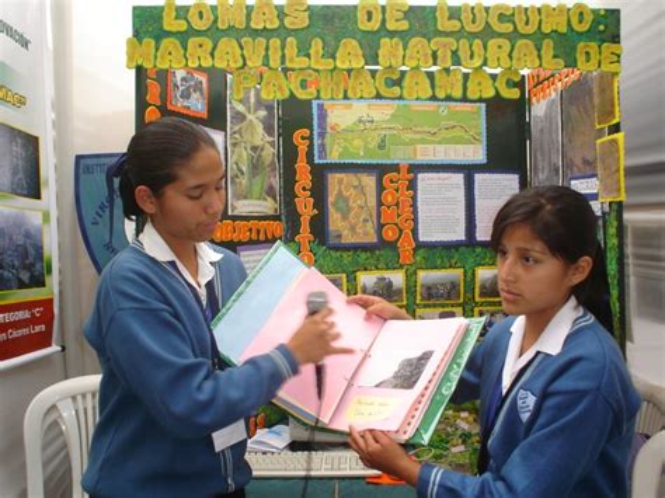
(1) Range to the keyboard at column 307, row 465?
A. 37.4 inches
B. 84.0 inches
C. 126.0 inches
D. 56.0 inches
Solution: B. 84.0 inches
